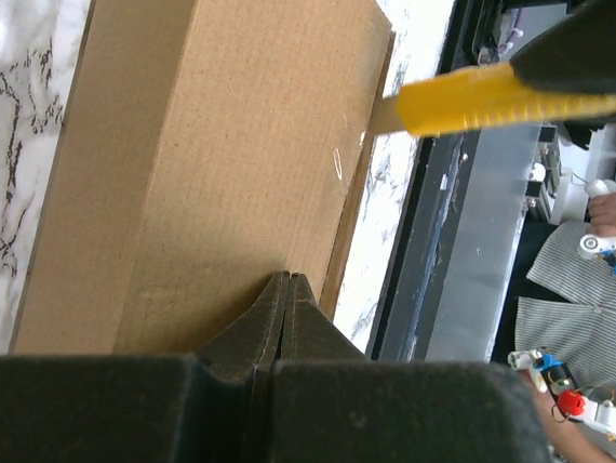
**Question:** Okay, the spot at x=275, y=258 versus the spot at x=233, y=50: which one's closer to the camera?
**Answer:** The spot at x=233, y=50 is closer to the camera.

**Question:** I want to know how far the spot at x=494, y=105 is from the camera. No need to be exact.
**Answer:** Somewhere near 15 cm.

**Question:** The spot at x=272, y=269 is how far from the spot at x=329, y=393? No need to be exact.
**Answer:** Around 11 cm.

